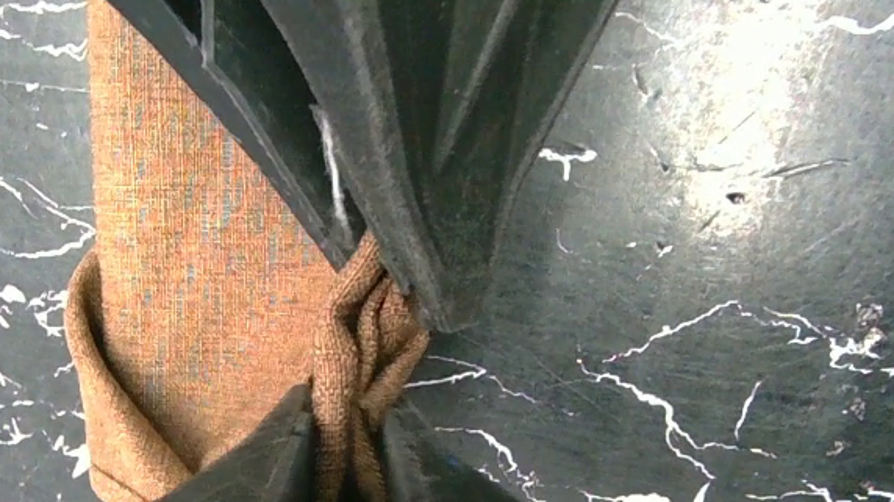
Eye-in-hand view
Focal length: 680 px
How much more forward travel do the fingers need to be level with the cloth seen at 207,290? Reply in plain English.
Looking down the gripper's axis, the fingertips are behind the cloth seen at 207,290 by 4.8 centimeters.

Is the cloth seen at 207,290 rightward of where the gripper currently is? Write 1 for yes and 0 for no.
0

